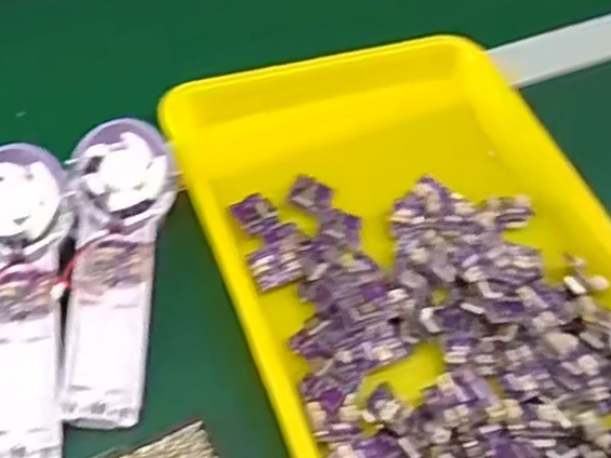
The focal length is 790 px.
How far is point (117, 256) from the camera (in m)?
0.448
